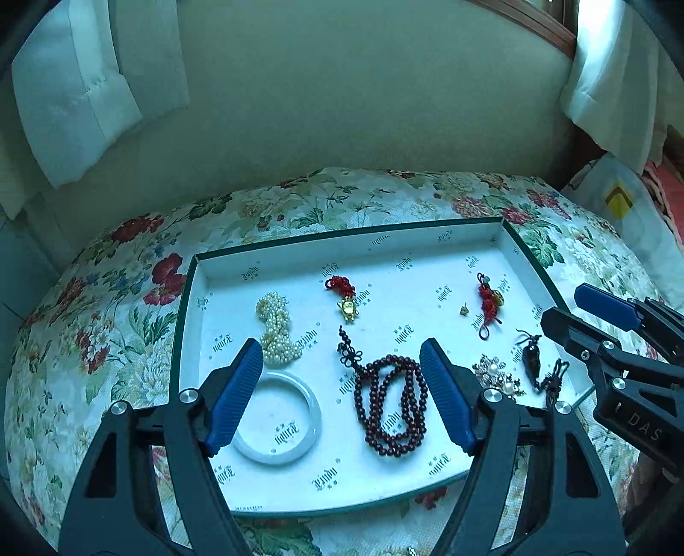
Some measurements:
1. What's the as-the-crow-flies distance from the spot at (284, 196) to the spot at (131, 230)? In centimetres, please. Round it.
~27 cm
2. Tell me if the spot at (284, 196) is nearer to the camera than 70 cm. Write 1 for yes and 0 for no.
1
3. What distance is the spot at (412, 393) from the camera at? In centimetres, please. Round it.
~16 cm
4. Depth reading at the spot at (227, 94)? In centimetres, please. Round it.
~30 cm
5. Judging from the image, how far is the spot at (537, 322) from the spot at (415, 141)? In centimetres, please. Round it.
~38 cm
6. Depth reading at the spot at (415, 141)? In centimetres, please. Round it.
~43 cm
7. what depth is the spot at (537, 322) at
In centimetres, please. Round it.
~21 cm
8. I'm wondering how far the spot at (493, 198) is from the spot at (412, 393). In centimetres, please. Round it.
~36 cm
